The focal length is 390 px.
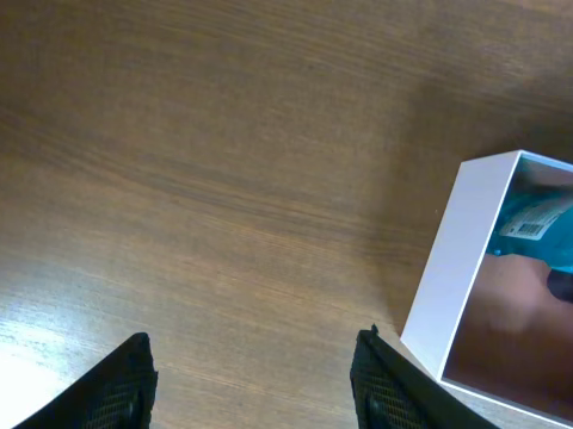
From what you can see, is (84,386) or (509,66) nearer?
(84,386)

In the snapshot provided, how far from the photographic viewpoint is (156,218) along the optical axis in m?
0.394

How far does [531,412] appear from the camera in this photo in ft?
1.034

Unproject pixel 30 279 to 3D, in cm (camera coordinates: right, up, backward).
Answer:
(-27.5, -7.0, -39.3)

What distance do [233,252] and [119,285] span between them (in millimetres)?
126

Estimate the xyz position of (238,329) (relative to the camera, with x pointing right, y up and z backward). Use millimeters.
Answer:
(-51, -119, -398)

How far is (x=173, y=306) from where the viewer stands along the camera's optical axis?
39.6 cm

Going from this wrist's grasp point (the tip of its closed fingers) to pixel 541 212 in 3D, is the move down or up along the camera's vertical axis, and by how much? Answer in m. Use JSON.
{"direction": "up", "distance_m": 0.035}

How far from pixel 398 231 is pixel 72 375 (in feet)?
1.231

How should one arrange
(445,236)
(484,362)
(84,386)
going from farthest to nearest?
(484,362) > (445,236) > (84,386)

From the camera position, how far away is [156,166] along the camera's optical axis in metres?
0.393

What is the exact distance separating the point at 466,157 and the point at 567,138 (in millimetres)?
100

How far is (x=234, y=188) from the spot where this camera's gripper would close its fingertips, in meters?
0.309

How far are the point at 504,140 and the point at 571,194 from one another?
9.4cm

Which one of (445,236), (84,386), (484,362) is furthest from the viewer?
(484,362)

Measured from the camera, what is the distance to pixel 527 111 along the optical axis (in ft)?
1.308

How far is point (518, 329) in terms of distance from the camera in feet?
1.324

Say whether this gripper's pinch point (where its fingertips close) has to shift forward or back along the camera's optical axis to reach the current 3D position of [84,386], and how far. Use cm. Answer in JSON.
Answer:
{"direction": "back", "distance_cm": 3.0}

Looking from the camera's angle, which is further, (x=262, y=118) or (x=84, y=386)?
(x=262, y=118)

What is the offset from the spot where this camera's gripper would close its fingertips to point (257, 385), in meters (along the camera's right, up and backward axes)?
(-0.023, -0.144, -0.305)

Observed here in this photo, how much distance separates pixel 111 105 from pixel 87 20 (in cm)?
9.3

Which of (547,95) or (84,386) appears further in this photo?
(547,95)

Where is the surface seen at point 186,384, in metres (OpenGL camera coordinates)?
(-0.105, -0.179, -0.399)

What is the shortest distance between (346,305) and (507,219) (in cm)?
16.7

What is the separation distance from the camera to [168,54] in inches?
15.39

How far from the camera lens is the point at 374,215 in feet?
1.305

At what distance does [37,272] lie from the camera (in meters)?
0.393
